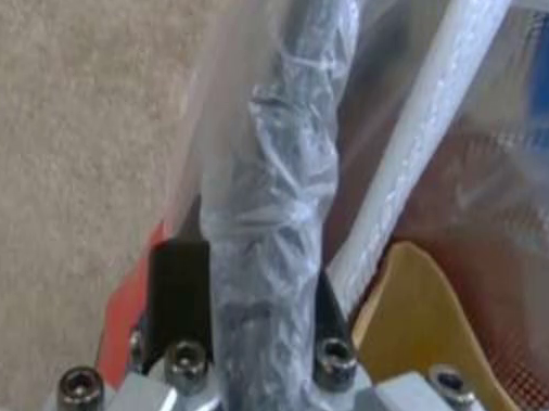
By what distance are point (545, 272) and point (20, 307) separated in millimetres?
345

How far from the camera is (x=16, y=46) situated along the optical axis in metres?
0.462

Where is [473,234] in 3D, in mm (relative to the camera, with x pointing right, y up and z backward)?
(82, -10, -243)

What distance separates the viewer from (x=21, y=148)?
17.01 inches

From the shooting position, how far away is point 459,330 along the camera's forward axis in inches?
9.79

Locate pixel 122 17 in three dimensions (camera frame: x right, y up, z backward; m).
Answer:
(-0.155, 0.144, -0.526)

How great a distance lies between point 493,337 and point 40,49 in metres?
0.415

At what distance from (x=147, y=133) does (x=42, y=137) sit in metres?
0.097

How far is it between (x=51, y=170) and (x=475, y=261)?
34.1cm

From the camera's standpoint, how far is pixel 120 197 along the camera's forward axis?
18.08 inches

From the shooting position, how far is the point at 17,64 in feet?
1.497

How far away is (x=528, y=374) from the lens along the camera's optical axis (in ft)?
0.781

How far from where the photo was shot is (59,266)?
16.30 inches

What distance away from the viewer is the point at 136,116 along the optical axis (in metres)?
0.495

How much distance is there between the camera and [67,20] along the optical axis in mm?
496

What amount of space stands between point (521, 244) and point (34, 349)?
1.076ft

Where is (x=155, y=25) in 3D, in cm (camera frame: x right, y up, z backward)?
(-12.3, 14.0, -54.1)
